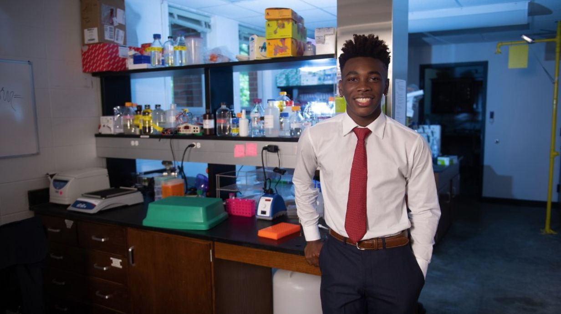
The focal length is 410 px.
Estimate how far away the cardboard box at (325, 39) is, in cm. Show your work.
Endpoints: (325, 27), (325, 54)
Real size: about 15.0 cm
Apparent size = 54 - 27 = 27 px
Distance from the camera = focal length * real size / apparent size = 410 * 15.0 / 27 = 227.8 cm
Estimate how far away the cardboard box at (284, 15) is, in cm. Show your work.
Endpoints: (264, 14), (303, 18)
Real size: about 21.8 cm
Apparent size = sqrt((303 - 264)^2 + (18 - 14)^2) = 39 px
Distance from the camera = focal length * real size / apparent size = 410 * 21.8 / 39 = 229.2 cm
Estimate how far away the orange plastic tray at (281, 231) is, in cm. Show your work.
Endpoints: (261, 237), (298, 224)
Real size: about 19.5 cm
Apparent size = sqrt((298 - 261)^2 + (237 - 224)^2) = 39 px
Distance from the camera = focal length * real size / apparent size = 410 * 19.5 / 39 = 205.0 cm
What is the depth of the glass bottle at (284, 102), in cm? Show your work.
Endpoints: (286, 92), (279, 110)
Real size: about 12.0 cm
Apparent size = sqrt((286 - 279)^2 + (110 - 92)^2) = 19 px
Distance from the camera = focal length * real size / apparent size = 410 * 12.0 / 19 = 258.9 cm
